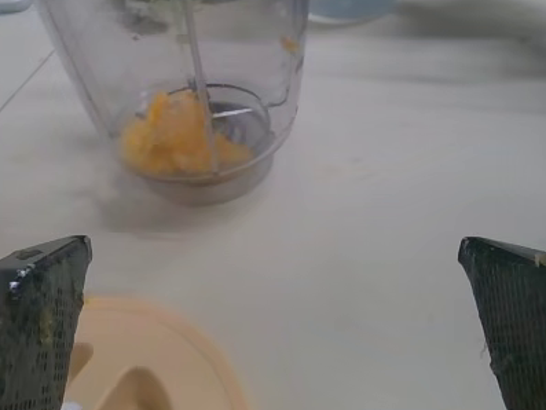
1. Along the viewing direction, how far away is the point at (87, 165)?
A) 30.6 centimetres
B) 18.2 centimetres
A)
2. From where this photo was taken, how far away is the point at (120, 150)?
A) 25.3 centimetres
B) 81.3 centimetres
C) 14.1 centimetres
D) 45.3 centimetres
A)
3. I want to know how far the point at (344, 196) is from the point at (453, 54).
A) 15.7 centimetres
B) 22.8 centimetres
A)
